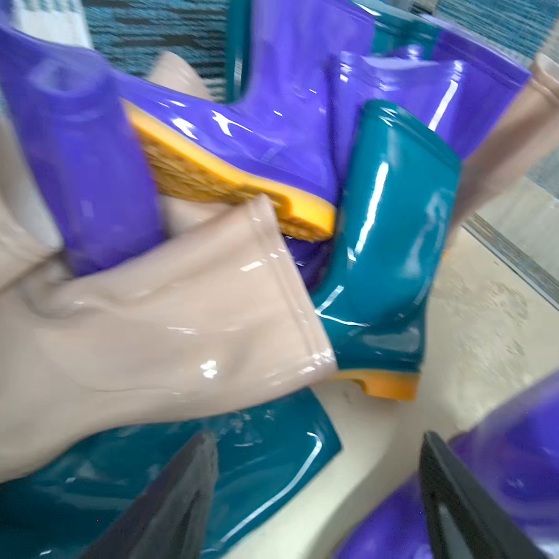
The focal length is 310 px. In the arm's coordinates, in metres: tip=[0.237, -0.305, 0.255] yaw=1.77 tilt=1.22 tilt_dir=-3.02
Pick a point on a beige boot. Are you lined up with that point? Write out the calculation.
Beige boot: at (138, 339)
Spot straight below the gripper: (262, 533)
Error right in the image ≈ -0.116 m
Error up in the image ≈ 0.103 m
Image right, in the arm's axes = (cos(yaw), sin(yaw)) = (cos(1.77), sin(1.77)) = (-0.198, 0.980)
Image up, in the arm's axes = (-sin(yaw), cos(yaw)) = (-0.980, -0.198)
Move = error right * image right + error up * image up = -0.116 * (-0.198, 0.980) + 0.103 * (-0.980, -0.198) = (-0.078, -0.134) m
Target = tip + move = (0.237, -0.305) + (-0.078, -0.134) = (0.159, -0.439) m
Distance to move = sqrt((-0.078)^2 + (-0.134)^2) = 0.155 m
Lined up (within 0.02 m)? 0.155 >= 0.02, so no
